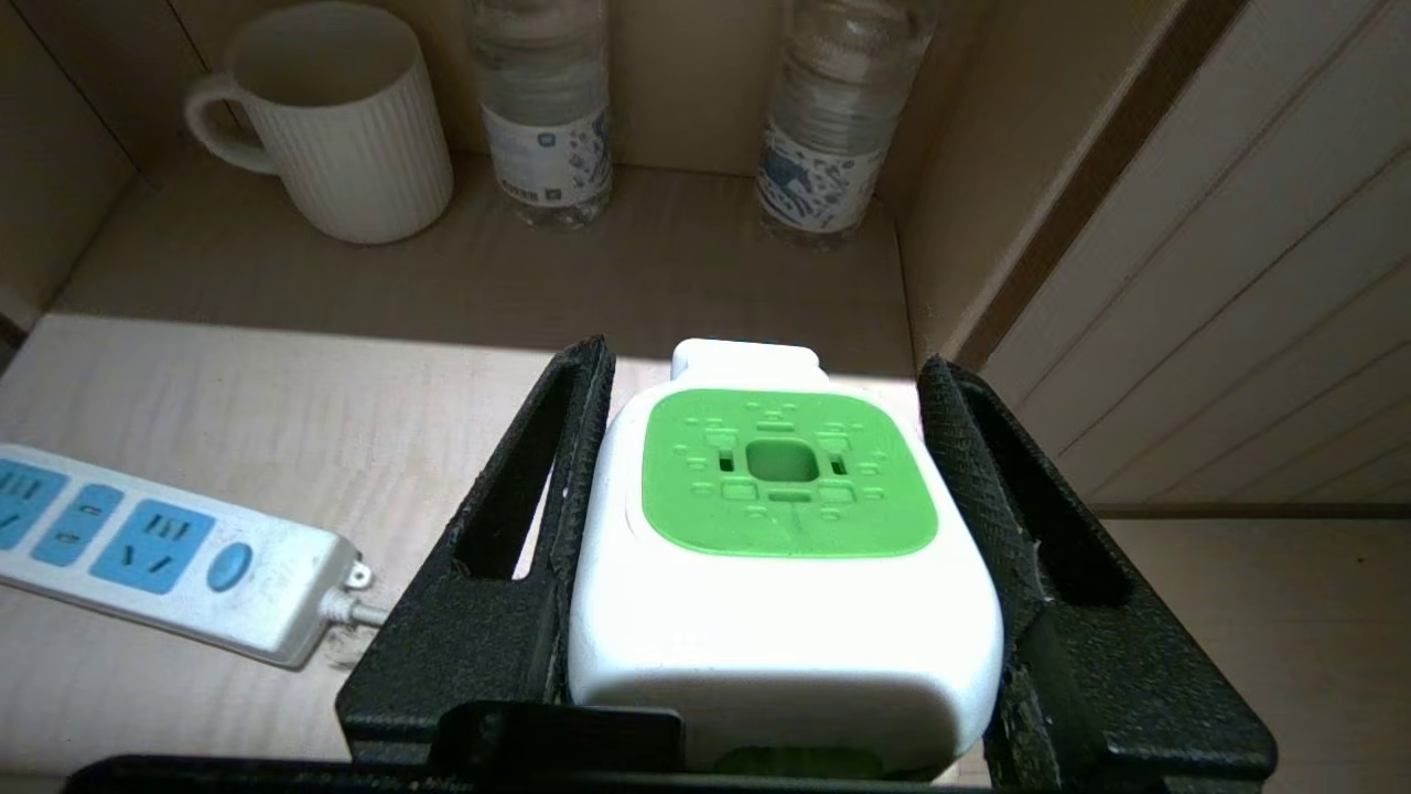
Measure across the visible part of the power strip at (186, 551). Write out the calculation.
True span ≈ 5.2 cm
Edge pixels: (164, 629), (202, 497)
Apparent span = √((202 − 164)² + (629 − 497)²) = 137 px
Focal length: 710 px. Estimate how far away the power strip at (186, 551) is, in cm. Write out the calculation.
Distance from the camera = focal length × true span / apparent span = 710 × 5.2 / 137 = 26.9 cm
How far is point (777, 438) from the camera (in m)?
0.082
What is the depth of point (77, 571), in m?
0.267
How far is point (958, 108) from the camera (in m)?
0.350
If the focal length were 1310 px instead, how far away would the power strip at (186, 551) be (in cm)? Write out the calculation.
Distance from the camera = focal length × true span / apparent span = 1310 × 5.2 / 137 = 49.7 cm
